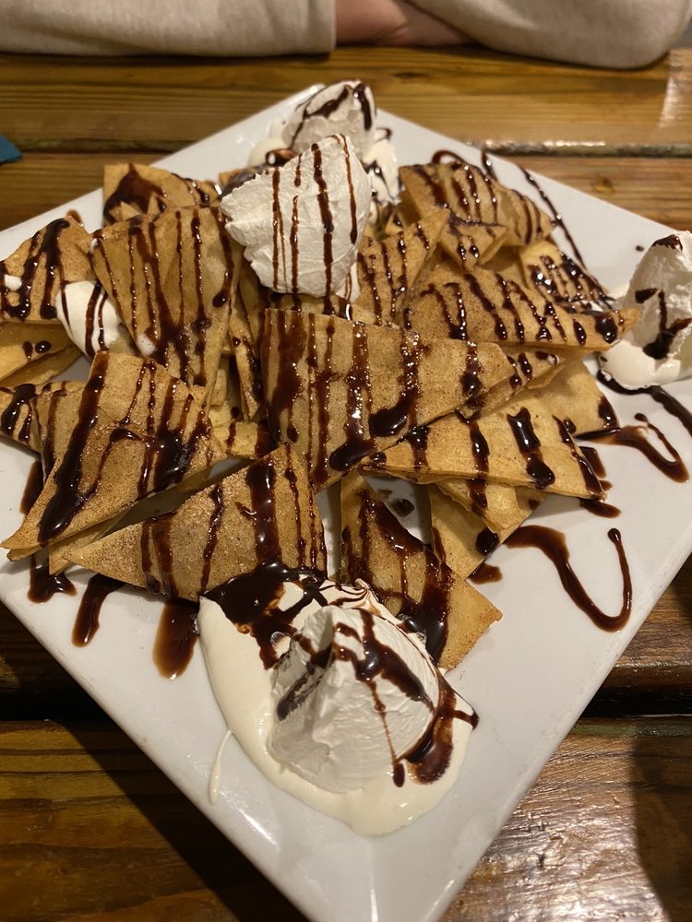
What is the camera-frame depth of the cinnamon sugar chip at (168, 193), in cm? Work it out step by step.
Edges: (103, 208), (216, 186)
Physical span parallel to the image plane ≈ 6.2 cm
Apparent span = √((216 - 103)² + (208 - 186)²) = 115 px
Focal length ≈ 750 px
Distance = focal length × physical span / apparent span = 750 × 6.2 / 115 = 40.4 cm
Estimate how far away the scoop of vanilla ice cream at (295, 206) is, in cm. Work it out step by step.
Edges: (243, 255), (371, 187)
Physical span parallel to the image plane ≈ 6.2 cm
Apparent span = √((371 - 243)² + (255 - 187)²) = 145 px
Distance = focal length × physical span / apparent span = 750 × 6.2 / 145 = 32.1 cm
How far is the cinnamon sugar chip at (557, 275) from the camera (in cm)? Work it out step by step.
Edges: (527, 245), (600, 309)
Physical span parallel to the image plane ≈ 5.2 cm
Apparent span = √((600 - 527)² + (309 - 245)²) = 97 px
Distance = focal length × physical span / apparent span = 750 × 5.2 / 97 = 40.2 cm
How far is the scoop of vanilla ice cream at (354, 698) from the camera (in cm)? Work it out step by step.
Edges: (344, 605), (344, 794)
Physical span parallel to the image plane ≈ 5.8 cm
Apparent span = 794 - 605 = 189 px
Distance = focal length × physical span / apparent span = 750 × 5.8 / 189 = 23.0 cm
